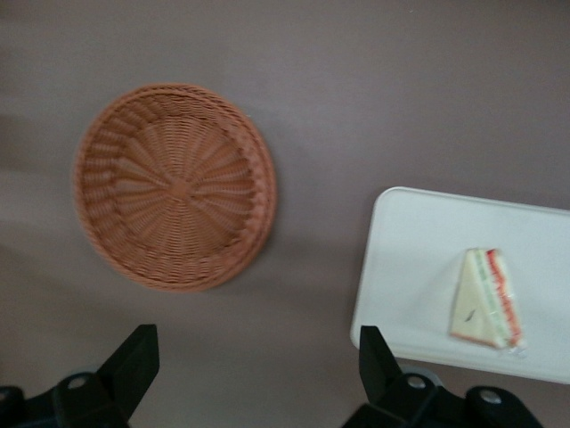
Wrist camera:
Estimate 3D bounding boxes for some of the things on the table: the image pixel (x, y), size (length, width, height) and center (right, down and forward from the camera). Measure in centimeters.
brown wicker basket: [175, 186]; [28.1, 28.0, 5.9]; [-15.5, -3.4, 50.8] cm

